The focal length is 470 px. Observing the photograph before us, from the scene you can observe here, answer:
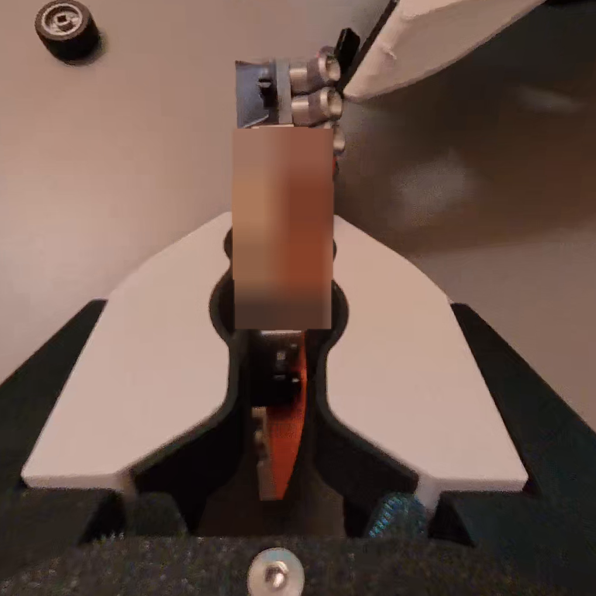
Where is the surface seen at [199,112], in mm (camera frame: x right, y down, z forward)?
(-38, -71, 169)

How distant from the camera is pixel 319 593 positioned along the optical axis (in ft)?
0.17

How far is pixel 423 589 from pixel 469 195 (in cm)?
14.4

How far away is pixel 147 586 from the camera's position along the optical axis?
0.05 meters

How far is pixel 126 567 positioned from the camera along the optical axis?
52 millimetres

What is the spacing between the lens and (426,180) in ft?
0.56

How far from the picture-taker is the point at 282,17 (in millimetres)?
181

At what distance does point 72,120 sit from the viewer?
0.541 feet

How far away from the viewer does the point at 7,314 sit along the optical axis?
0.488ft

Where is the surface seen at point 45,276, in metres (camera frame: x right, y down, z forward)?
(-0.084, -0.008, 0.152)

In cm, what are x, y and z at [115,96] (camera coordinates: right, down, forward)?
(-6.9, -7.6, 16.8)

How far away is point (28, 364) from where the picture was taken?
0.257 ft

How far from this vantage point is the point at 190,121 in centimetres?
16.8
